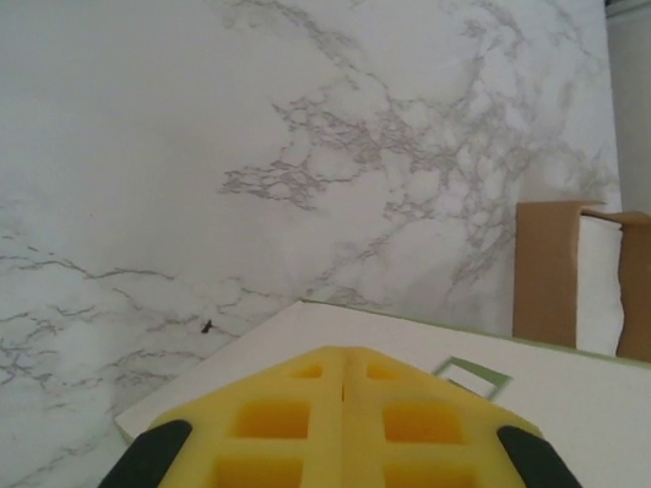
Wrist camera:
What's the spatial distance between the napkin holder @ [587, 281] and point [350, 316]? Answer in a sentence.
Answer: As the crow flies, the napkin holder @ [587, 281] to point [350, 316] is 35.6 centimetres.
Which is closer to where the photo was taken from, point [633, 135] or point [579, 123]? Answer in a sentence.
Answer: Of point [633, 135] and point [579, 123], the camera is closer to point [579, 123].
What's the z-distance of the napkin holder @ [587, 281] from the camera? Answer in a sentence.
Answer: The napkin holder @ [587, 281] is at a depth of 47.9 centimetres.
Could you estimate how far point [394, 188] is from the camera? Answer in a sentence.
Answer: Relative to the camera, point [394, 188] sits at a depth of 32.1 centimetres.
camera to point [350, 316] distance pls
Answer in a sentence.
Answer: Point [350, 316] is at a depth of 23.0 centimetres.
